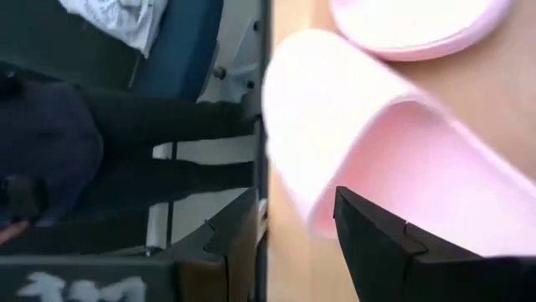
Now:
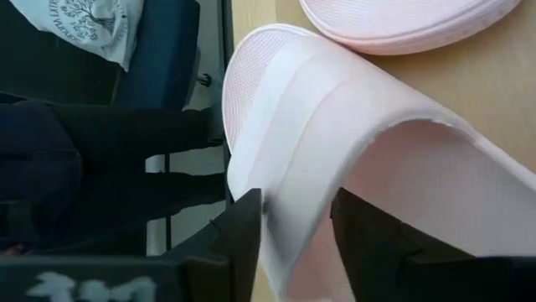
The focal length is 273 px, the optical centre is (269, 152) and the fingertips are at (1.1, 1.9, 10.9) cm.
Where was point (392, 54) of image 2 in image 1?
[403, 60]
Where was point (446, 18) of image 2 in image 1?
[447, 36]
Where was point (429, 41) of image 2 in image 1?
[432, 52]
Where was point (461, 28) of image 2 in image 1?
[458, 43]
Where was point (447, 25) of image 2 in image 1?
[447, 41]
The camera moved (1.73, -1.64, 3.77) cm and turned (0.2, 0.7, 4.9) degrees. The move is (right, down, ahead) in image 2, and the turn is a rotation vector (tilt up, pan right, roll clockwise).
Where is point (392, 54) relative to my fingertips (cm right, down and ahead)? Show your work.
Same point in image 1: (403, 60)
Lens distortion: small
With the camera's turn undone = (403, 60) rotated by (-0.2, -0.7, -4.9) degrees = (391, 51)
Shift in y = 51 - 54 = -3 px, too small to triangulate
Depth by eye ≈ 11.1 cm
Right of the camera = (x - centre x) × depth / focal length = (392 - 269) × 11.1 / 273 = 5.0 cm
Down from the camera = (y - centre y) × depth / focal length = (54 - 152) × 11.1 / 273 = -4.0 cm
From the fingertips = (right, down, depth) - fingertips = (5.0, -4.0, 11.1) - (1.1, 1.9, 10.9) = (3.9, -5.9, 0.2) cm
Between the fingers? no
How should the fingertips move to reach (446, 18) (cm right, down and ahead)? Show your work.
Same point in image 1: (447, 36)
Lens distortion: small
With the camera's turn undone = (447, 36) rotated by (-0.2, -0.7, -4.9) degrees = (432, 24)
Shift in x = 432 - 446 = -14 px
Pixels from centre = 432 - 269 = 163 px
Depth = (focal length × move right - pixels from centre × move ahead) / shift = (273 × 1.73 - 163 × 3.77) / (-14) = (472.29 - 614.51) / (-14) = -142.22 / (-14) = 10.2 cm
Right of the camera = (x - centre x) × depth / focal length = (446 - 269) × 10.2 / 273 = 6.6 cm
Down from the camera = (y - centre y) × depth / focal length = (18 - 152) × 10.2 / 273 = -5.0 cm
From the fingertips = (right, down, depth) - fingertips = (6.6, -5.0, 10.2) - (1.1, 1.9, 10.9) = (5.5, -6.9, -0.7) cm
Between the fingers? no
